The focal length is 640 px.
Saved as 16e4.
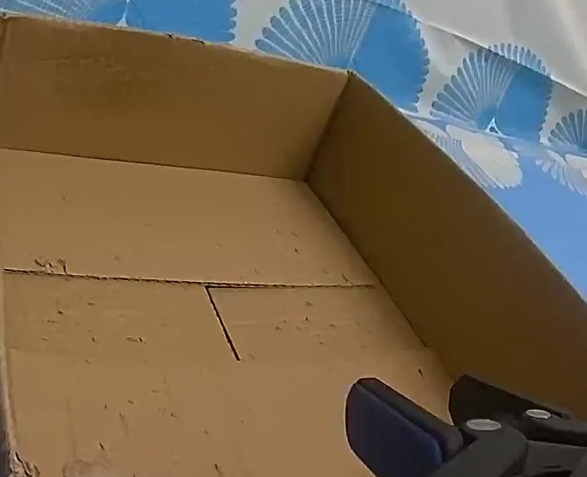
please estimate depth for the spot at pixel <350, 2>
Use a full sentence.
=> Relative to the camera, the spot at pixel <350, 2> sits at a depth of 75.5 cm.
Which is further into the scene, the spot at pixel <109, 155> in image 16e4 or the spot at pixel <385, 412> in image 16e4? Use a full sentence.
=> Given the spot at pixel <109, 155> in image 16e4 and the spot at pixel <385, 412> in image 16e4, the farther one from the lens is the spot at pixel <109, 155> in image 16e4.
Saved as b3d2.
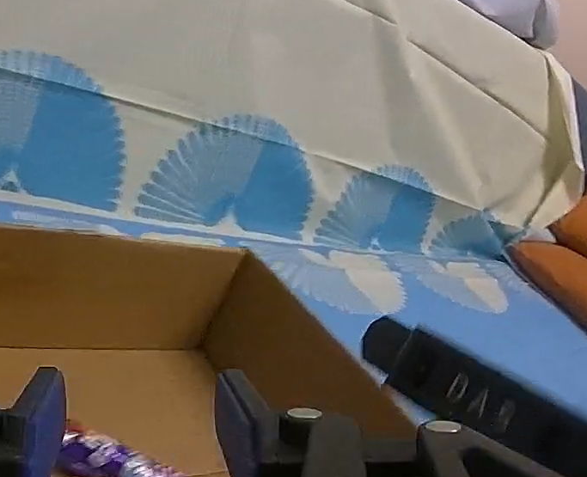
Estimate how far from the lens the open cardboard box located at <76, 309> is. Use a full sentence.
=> The distance from the camera to the open cardboard box located at <76, 309> is 44.0 cm.
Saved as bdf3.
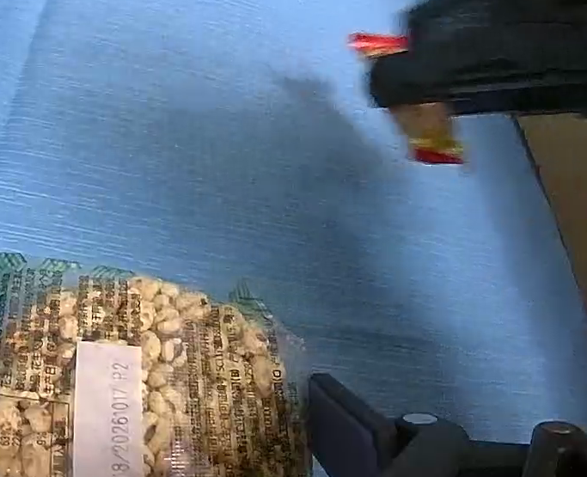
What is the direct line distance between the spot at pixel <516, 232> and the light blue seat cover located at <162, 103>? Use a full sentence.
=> The light blue seat cover located at <162, 103> lies at a distance from the spot at pixel <516, 232> of about 17.1 cm.
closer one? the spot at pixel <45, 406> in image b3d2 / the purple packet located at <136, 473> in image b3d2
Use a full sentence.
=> Looking at the spot at pixel <45, 406> in image b3d2 and the purple packet located at <136, 473> in image b3d2, what sits nearer the lens is the spot at pixel <45, 406> in image b3d2.
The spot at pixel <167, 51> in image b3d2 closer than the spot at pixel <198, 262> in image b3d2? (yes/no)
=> No.
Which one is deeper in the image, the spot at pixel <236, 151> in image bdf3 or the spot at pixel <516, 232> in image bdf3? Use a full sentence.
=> In terms of distance to the camera, between the spot at pixel <516, 232> in image bdf3 and the spot at pixel <236, 151> in image bdf3 the larger belongs to the spot at pixel <516, 232> in image bdf3.
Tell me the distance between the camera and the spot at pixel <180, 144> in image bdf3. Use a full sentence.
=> In camera coordinates, the spot at pixel <180, 144> in image bdf3 has a depth of 22.9 cm.
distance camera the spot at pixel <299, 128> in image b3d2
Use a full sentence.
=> The spot at pixel <299, 128> in image b3d2 lies at roughly 84.8 cm from the camera.
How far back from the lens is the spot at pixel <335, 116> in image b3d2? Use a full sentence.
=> The distance between the lens and the spot at pixel <335, 116> in image b3d2 is 88.1 cm.
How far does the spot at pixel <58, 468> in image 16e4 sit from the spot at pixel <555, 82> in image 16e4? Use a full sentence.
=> The estimated distance from the spot at pixel <58, 468> in image 16e4 to the spot at pixel <555, 82> in image 16e4 is 98.1 cm.
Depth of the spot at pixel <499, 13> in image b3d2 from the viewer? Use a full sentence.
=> Along the camera's viewing axis, the spot at pixel <499, 13> in image b3d2 is 111.1 cm out.
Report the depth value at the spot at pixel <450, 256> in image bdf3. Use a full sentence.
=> Seen from the camera, the spot at pixel <450, 256> in image bdf3 lies at a depth of 25.6 cm.
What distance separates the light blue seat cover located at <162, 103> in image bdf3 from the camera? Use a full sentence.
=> The light blue seat cover located at <162, 103> in image bdf3 has a depth from the camera of 23.7 cm.
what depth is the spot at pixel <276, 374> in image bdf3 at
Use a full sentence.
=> From the lens, the spot at pixel <276, 374> in image bdf3 is about 14.5 cm away.
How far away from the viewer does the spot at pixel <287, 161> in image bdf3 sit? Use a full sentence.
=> The distance between the lens and the spot at pixel <287, 161> in image bdf3 is 24.6 cm.
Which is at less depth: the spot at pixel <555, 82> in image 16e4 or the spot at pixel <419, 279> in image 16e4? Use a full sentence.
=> In the comparison between the spot at pixel <555, 82> in image 16e4 and the spot at pixel <419, 279> in image 16e4, the closer to the camera is the spot at pixel <419, 279> in image 16e4.
